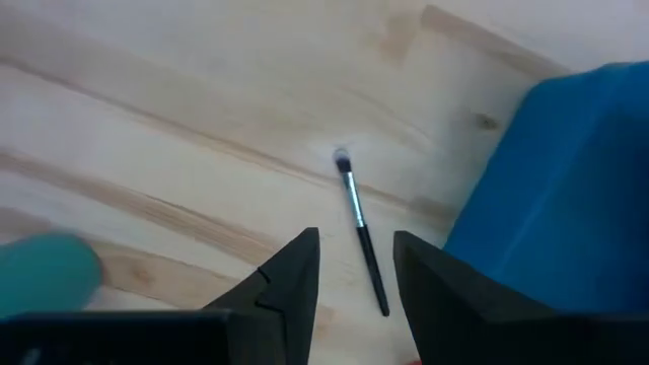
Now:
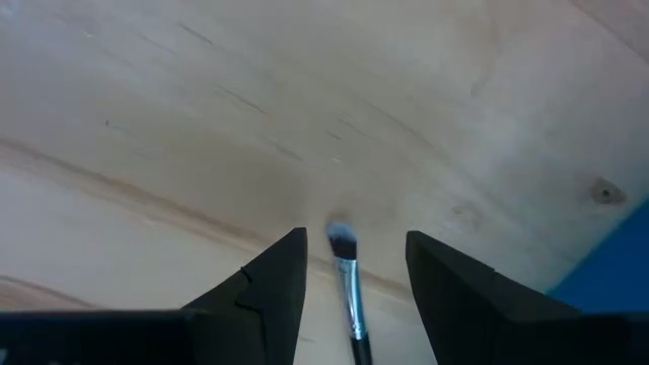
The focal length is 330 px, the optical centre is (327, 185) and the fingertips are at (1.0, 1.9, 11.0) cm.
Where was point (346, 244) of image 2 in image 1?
[345, 163]
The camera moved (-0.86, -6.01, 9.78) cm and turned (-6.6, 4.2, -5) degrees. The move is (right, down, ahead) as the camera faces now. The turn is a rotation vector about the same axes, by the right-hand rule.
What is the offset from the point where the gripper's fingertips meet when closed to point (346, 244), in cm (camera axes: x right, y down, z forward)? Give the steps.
Same point in image 1: (345, 163)
Lens distortion: small
Without the rotation = (345, 163) rotated by (6.6, -4.2, 5) degrees = (324, 125)
Parallax in y = 125 - 244 = -119 px
Pixels from centre = 125 - 185 = -60 px
Depth = (focal length * move down - pixels from centre * move ahead) / parallax = (330 * (-6.01) - (-60) * 9.78) / (-119) = (-1983.3 - (-586.8)) / (-119) = -1396.5 / (-119) = 11.7 cm
Right of the camera = (x - centre x) * depth / focal length = (346 - 327) * 11.7 / 330 = 0.7 cm
Down from the camera = (y - centre y) * depth / focal length = (244 - 185) * 11.7 / 330 = 2.1 cm
Offset = (right, down, depth) - fingertips = (0.7, 2.1, 11.7) - (1.0, 1.9, 11.0) = (-0.3, 0.2, 0.7) cm
Between the fingers? maybe
